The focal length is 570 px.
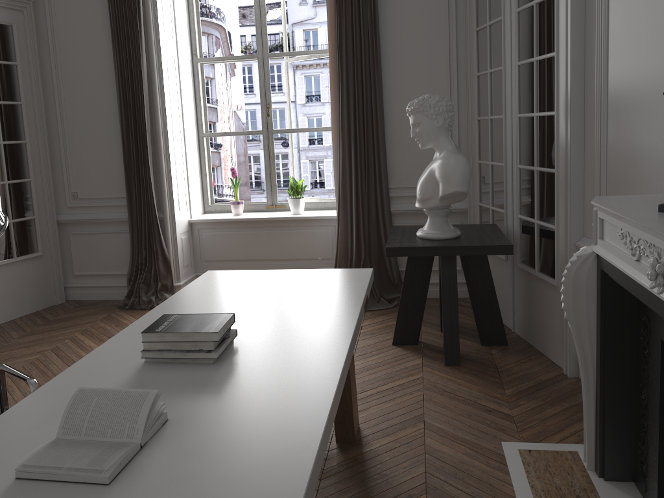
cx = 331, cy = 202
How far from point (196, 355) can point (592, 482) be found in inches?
66.8

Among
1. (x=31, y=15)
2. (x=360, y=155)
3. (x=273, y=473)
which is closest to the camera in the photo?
(x=273, y=473)

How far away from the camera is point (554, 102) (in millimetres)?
3300

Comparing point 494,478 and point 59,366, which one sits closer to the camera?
point 494,478

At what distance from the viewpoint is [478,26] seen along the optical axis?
14.2ft

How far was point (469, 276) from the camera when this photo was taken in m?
3.77

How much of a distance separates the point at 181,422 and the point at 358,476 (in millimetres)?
1255

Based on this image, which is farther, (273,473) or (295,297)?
(295,297)

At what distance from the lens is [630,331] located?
7.33 feet

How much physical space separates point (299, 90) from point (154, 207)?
389 cm

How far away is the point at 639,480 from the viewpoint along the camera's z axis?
7.31ft

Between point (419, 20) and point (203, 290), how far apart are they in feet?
9.94

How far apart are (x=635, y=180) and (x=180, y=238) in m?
3.87

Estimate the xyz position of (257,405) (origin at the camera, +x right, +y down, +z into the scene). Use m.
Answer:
(-0.20, 0.55, 1.54)

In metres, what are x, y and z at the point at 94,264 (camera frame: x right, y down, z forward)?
(-2.22, 0.58, 5.36)

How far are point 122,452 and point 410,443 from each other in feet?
5.67

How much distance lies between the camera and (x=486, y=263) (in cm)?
374

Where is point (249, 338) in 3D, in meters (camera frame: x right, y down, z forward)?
(-0.29, 0.49, 2.04)

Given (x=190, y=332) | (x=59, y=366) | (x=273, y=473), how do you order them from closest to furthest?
(x=273, y=473), (x=190, y=332), (x=59, y=366)

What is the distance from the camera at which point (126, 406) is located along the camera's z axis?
1.41m

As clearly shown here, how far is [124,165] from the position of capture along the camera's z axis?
5.06 metres

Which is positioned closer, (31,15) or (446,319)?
(446,319)

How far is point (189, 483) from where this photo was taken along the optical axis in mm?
1207
